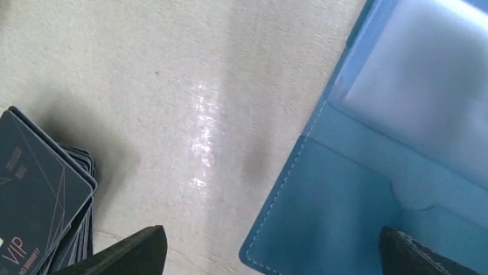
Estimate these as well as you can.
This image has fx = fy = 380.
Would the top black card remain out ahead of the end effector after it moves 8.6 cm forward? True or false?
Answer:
false
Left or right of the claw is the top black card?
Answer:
left
